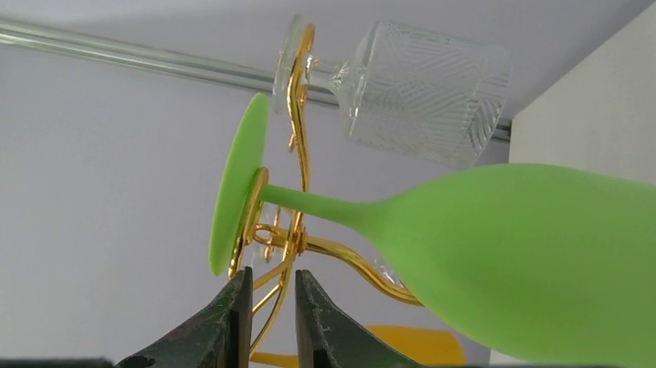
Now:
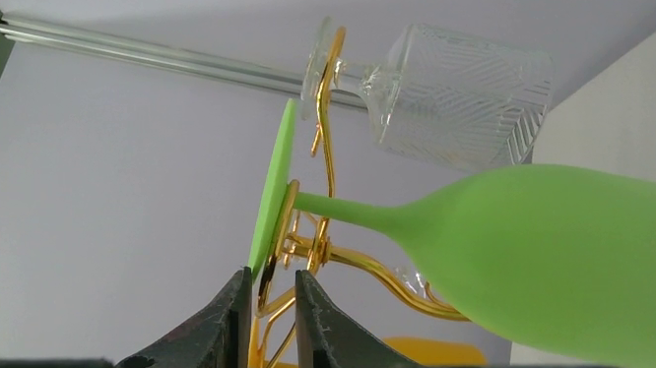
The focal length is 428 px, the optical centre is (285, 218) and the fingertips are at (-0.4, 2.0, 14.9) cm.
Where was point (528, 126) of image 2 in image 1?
[487, 117]
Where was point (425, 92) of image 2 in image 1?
[389, 84]
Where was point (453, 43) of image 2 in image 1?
[416, 38]
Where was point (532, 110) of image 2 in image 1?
[490, 101]
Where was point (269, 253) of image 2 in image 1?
[236, 238]
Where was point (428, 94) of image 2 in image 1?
[393, 87]
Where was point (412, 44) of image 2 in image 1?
[377, 40]
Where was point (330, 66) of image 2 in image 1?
[299, 61]
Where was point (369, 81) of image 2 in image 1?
[339, 75]
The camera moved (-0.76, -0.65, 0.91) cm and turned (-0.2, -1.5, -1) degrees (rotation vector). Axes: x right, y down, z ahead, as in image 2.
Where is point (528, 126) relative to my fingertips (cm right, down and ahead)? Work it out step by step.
Match in image 1: (487, 117)
Lens distortion: small
With the camera's turn undone = (487, 117) rotated by (0.2, 1.5, 1) degrees = (503, 118)
Parallax in x = 503 - 528 = -25 px
Pixels from centre = 503 - 285 = 218 px
Depth = (focal length * move right - pixels from centre * move ahead) / parallax = (428 * (-0.76) - 218 * 0.91) / (-25) = (-325.28 - 198.38) / (-25) = -523.66 / (-25) = 20.9 cm
Right of the camera = (x - centre x) * depth / focal length = (528 - 285) * 20.9 / 428 = 11.9 cm
Down from the camera = (y - centre y) * depth / focal length = (126 - 218) * 20.9 / 428 = -4.5 cm
Offset = (right, down, depth) - fingertips = (11.9, -4.5, 20.9) - (-0.4, 2.0, 14.9) = (12.3, -6.5, 6.0) cm
Between the fingers? no
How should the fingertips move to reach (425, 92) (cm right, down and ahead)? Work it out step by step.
Match in image 1: (389, 84)
Lens distortion: small
With the camera's turn undone = (389, 84) rotated by (0.2, 1.5, 1) degrees = (403, 83)
Parallax in x = 403 - 425 = -22 px
Pixels from centre = 403 - 285 = 118 px
Depth = (focal length * move right - pixels from centre * move ahead) / parallax = (428 * (-0.76) - 118 * 0.91) / (-22) = (-325.28 - 107.38) / (-22) = -432.66 / (-22) = 19.7 cm
Right of the camera = (x - centre x) * depth / focal length = (425 - 285) * 19.7 / 428 = 6.4 cm
Down from the camera = (y - centre y) * depth / focal length = (92 - 218) * 19.7 / 428 = -5.8 cm
Offset = (right, down, depth) - fingertips = (6.4, -5.8, 19.7) - (-0.4, 2.0, 14.9) = (6.8, -7.8, 4.8) cm
Between the fingers? no
